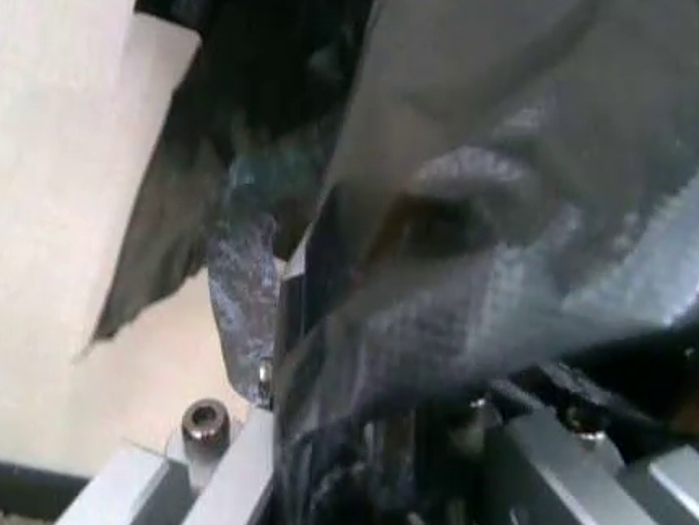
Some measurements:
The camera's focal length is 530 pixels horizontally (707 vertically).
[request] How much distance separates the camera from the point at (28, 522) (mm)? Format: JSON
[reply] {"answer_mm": 468}
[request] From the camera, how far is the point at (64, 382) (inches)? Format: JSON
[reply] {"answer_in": 16.0}
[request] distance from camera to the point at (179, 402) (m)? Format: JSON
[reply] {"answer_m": 0.446}
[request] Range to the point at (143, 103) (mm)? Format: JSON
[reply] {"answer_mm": 307}
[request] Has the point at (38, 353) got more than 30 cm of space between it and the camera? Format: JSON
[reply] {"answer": true}
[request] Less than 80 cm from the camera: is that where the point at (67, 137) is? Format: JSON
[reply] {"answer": true}
